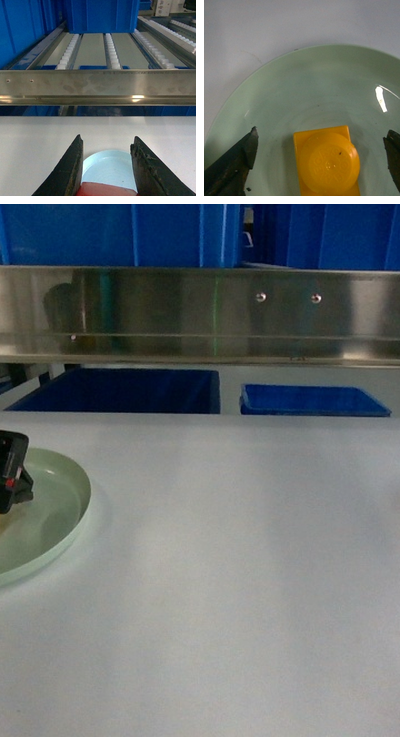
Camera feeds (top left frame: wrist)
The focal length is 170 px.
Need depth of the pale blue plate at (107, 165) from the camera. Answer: It's roughly 394 mm from the lens.
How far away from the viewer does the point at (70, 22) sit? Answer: 792 mm, roughly.
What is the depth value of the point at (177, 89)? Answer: Looks like 417 mm.
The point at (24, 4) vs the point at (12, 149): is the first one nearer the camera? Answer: No
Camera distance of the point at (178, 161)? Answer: Maybe 413 mm.
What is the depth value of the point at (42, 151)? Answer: About 425 mm.
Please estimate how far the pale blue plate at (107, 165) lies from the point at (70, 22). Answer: Close to 655 mm.
